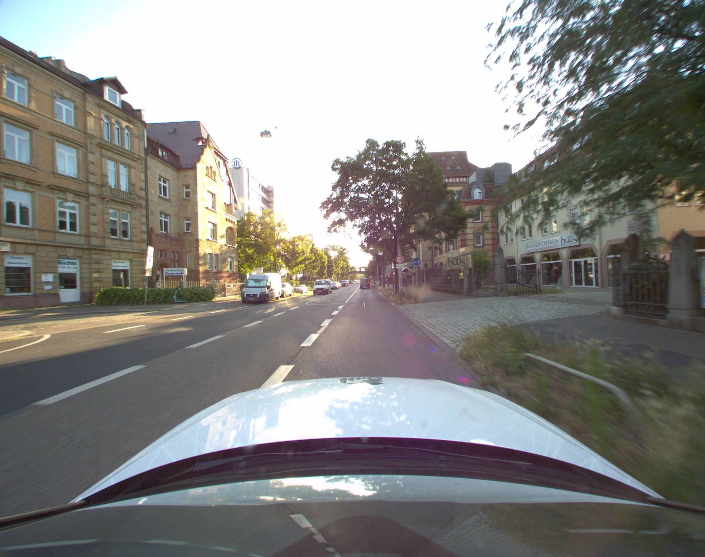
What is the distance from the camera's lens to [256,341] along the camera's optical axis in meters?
6.79

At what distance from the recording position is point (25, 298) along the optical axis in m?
16.2

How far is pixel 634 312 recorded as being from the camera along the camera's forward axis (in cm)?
664

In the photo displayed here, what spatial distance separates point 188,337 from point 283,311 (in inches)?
247

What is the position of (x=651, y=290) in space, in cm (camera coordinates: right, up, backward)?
(774, -34, -694)

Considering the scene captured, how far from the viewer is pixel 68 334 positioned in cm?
926

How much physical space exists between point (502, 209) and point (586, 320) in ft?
15.2

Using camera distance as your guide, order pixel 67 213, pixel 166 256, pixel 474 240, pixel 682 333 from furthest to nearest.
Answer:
pixel 474 240 > pixel 166 256 > pixel 67 213 > pixel 682 333

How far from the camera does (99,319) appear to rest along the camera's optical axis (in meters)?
13.0

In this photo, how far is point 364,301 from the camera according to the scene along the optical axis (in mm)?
19029

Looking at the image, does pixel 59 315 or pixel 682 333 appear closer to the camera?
pixel 682 333

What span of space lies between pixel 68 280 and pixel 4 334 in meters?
18.4

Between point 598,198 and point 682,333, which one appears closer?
point 682,333

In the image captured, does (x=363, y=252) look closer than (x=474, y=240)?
No

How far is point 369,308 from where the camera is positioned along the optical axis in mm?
14039

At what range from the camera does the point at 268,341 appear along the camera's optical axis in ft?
22.2

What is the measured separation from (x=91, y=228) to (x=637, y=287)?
2993 cm

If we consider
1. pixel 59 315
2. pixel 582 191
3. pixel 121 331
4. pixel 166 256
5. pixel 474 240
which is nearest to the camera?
pixel 582 191

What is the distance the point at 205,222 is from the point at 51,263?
13193 mm

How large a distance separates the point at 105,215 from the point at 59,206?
2.46 meters

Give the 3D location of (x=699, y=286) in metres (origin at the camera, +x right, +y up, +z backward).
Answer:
(6.83, -0.19, -5.26)

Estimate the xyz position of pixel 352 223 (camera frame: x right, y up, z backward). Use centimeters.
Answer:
(-45, 531, -2669)

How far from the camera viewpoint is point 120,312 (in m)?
15.9
